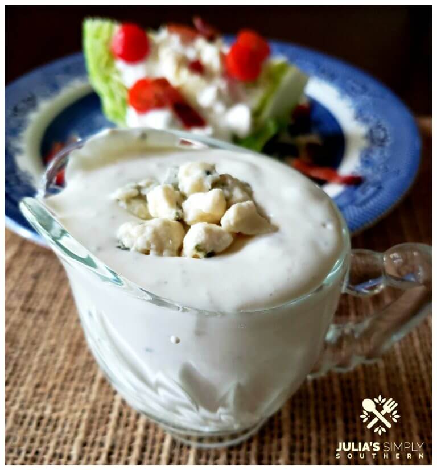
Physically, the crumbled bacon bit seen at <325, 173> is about 4 centimetres in length.
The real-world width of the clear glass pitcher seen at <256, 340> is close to 11 centimetres.
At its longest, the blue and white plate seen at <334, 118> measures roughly 23 centimetres.
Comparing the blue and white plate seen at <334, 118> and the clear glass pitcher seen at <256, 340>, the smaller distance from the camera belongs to the clear glass pitcher.
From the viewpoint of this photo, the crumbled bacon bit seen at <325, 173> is 43 centimetres away.
